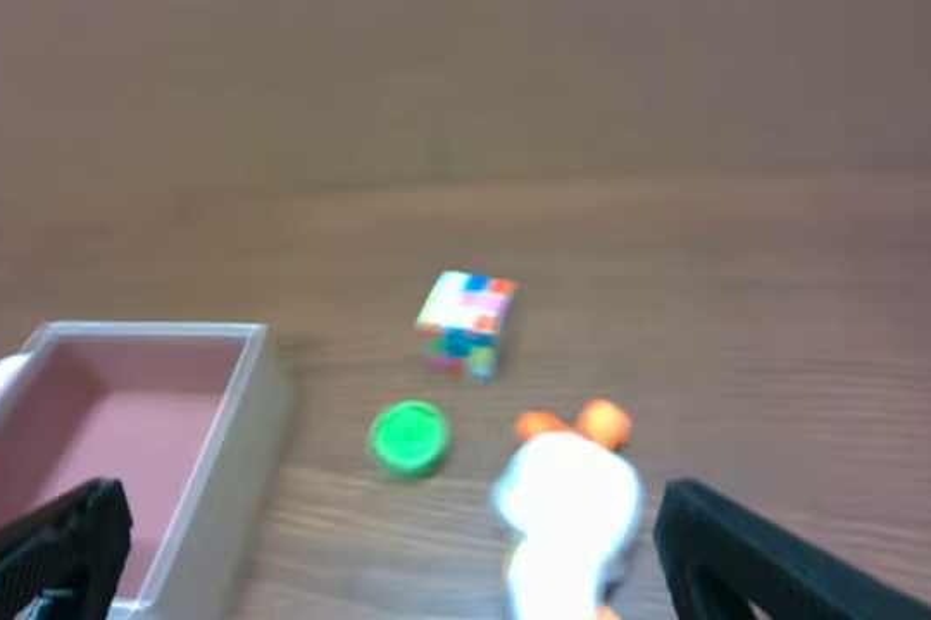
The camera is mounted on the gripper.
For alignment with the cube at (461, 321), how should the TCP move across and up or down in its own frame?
The gripper should go 55 mm right and 112 mm down.
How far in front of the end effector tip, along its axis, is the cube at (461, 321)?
306 mm forward.
